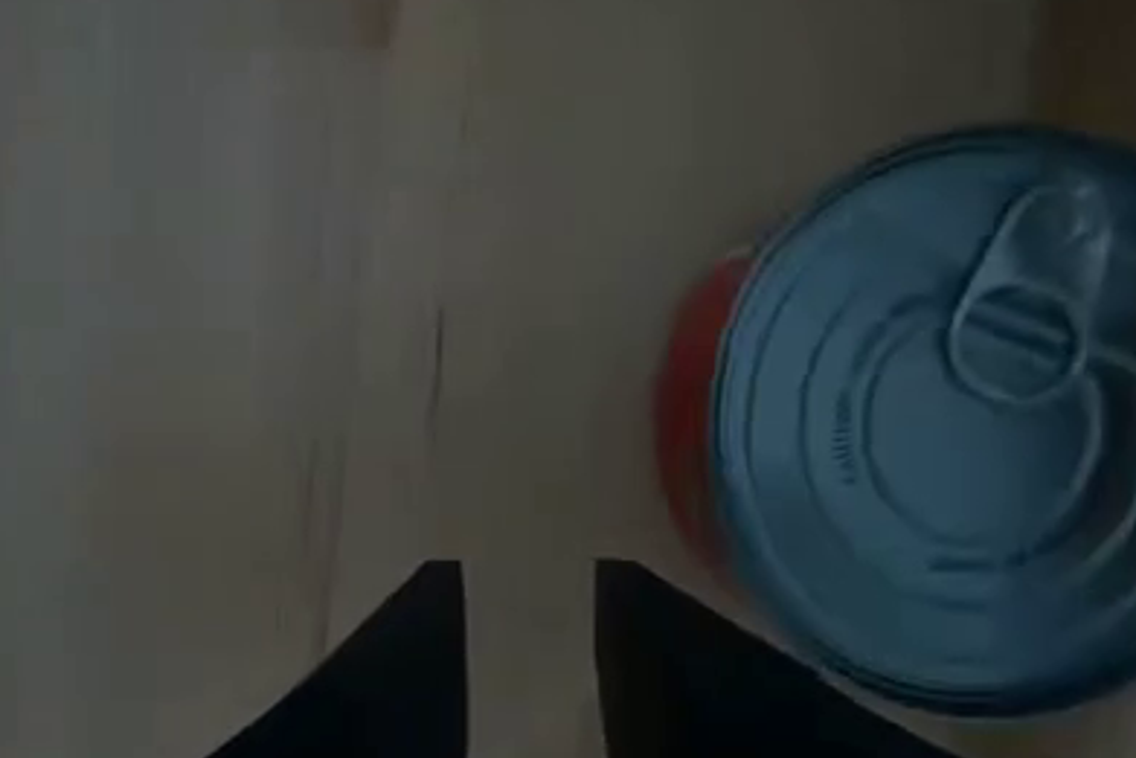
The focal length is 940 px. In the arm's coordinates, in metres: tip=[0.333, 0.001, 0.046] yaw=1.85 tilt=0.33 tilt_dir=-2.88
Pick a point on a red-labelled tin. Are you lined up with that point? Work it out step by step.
Red-labelled tin: at (989, 408)
Where the gripper would land: (497, 535)
Error right in the picture ≈ 0.070 m
Error up in the picture ≈ 0.023 m
Picture right, in the arm's axes = (cos(yaw), sin(yaw)) = (cos(1.85), sin(1.85)) = (-0.276, 0.961)
Picture up, in the arm's axes = (-sin(yaw), cos(yaw)) = (-0.961, -0.276)
Move = error right × picture right + error up × picture up = 0.070 × (-0.276, 0.961) + 0.023 × (-0.961, -0.276) = (-0.041, 0.061) m
Target = tip + move = (0.333, 0.001) + (-0.041, 0.061) = (0.292, 0.062) m
Distance to move = √((-0.041)² + 0.061²) = 0.073 m
Lined up (within 0.02 m)? 0.073 ≥ 0.02, so no
